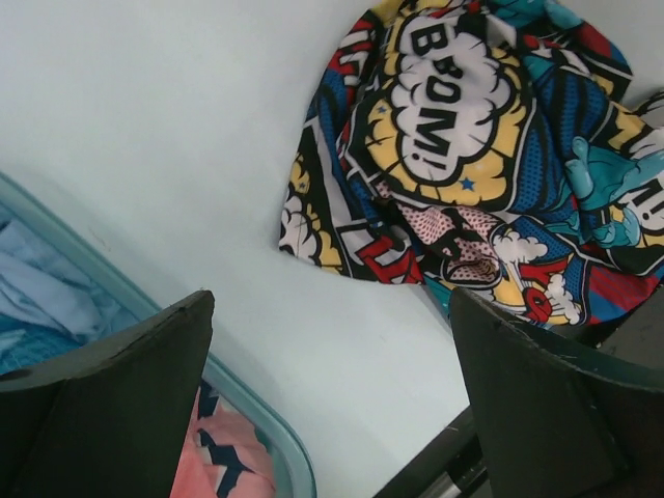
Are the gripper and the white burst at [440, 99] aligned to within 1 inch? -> No.
